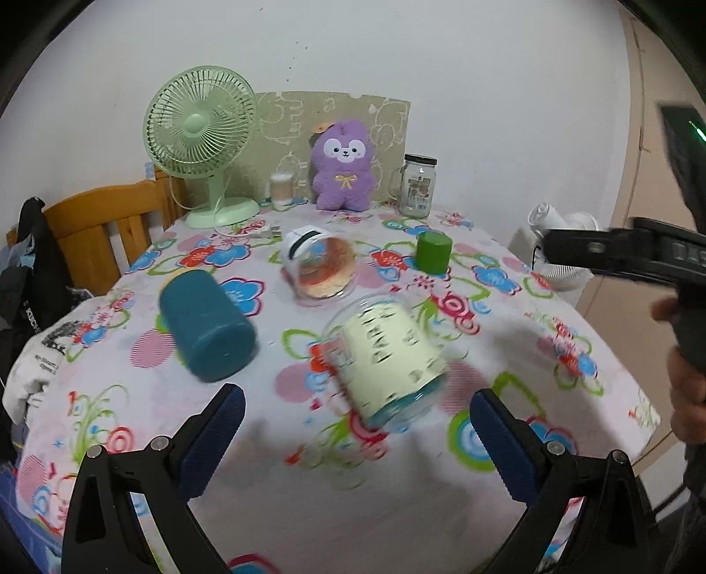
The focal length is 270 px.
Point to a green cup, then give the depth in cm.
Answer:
[433,251], 35.1 cm

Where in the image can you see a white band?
(318,263)

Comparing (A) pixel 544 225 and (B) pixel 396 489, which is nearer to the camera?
(B) pixel 396 489

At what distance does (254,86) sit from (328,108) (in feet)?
0.629

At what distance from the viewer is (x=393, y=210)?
61.6 centimetres

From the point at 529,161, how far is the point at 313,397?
0.934m

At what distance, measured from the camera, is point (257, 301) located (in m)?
0.289

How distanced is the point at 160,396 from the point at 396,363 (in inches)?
7.53

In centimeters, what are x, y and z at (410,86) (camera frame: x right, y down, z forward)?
(13.8, -55.6, 50.3)

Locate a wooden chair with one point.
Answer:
[101,231]

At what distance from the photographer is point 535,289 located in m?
0.367

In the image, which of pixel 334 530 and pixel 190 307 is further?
pixel 190 307

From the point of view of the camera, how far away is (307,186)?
24.78 inches

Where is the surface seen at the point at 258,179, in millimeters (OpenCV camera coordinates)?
(-242, -322, 591)

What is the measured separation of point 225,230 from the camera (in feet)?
1.507

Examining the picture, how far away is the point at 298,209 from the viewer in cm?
57.5

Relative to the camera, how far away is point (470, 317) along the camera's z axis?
29.2 centimetres

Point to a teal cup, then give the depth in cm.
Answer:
(205, 325), 17.6 cm

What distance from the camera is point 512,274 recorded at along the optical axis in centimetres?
40.0

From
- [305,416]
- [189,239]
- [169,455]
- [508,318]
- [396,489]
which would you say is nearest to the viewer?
[169,455]

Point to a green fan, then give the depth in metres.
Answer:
(203, 146), 0.351 metres

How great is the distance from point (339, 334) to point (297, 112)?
59.9 cm
